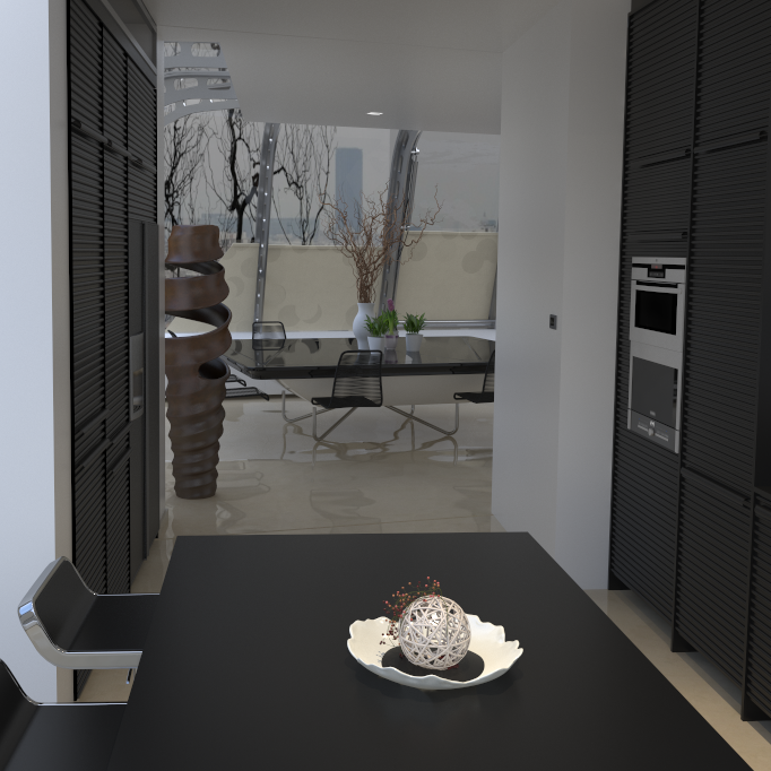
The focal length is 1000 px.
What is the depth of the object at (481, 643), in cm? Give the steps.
Endpoints: (352, 656), (522, 649)
True size: about 33.4 cm
Size in the image = sqrt((522 - 352)^2 + (656 - 649)^2) = 170 px
Distance = focal length * true size / size in the image = 1000 * 33.4 / 170 = 196.5 cm
